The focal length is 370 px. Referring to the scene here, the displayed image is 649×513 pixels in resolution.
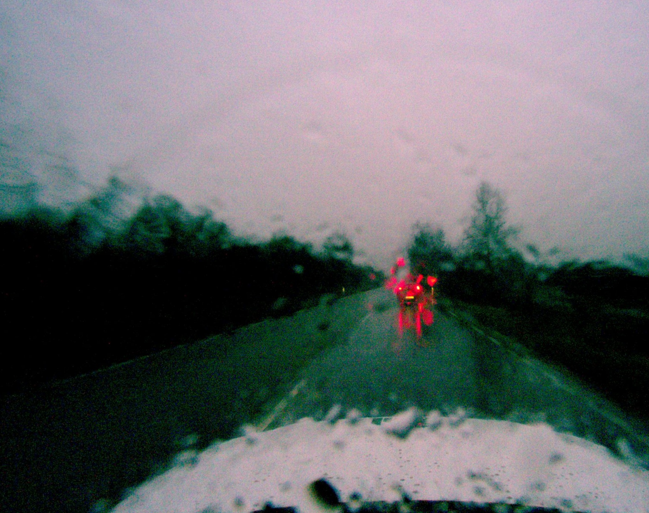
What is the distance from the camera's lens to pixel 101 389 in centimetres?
606

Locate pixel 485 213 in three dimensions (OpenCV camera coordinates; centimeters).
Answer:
(1384, -370, 2958)

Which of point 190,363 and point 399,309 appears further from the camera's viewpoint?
point 399,309

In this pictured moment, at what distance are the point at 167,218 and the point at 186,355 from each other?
583 inches

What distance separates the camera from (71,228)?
13764 mm

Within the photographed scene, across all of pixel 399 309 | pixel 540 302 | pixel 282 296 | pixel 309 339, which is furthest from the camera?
pixel 282 296

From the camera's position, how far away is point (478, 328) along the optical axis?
10686 millimetres

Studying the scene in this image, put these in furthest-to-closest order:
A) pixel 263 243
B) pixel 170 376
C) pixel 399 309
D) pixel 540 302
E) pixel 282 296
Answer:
pixel 263 243
pixel 282 296
pixel 399 309
pixel 540 302
pixel 170 376

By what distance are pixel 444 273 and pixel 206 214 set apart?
32.0 meters

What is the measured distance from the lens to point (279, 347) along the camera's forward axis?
872 cm

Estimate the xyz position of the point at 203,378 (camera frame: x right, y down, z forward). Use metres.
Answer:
(-1.89, 1.97, 6.36)

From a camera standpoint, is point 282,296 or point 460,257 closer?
point 282,296

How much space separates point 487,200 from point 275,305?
19358 mm

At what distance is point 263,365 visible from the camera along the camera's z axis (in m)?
6.96

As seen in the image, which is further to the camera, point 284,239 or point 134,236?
point 284,239

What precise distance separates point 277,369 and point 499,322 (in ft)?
27.8

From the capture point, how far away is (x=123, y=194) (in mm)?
20162

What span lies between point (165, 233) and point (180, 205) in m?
1.96

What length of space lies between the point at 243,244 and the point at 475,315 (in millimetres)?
18693

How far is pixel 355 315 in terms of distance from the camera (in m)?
15.5

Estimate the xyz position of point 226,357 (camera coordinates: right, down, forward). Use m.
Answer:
(-1.93, 2.07, 8.01)

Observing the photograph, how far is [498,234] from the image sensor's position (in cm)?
2900

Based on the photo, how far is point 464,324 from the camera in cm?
1198
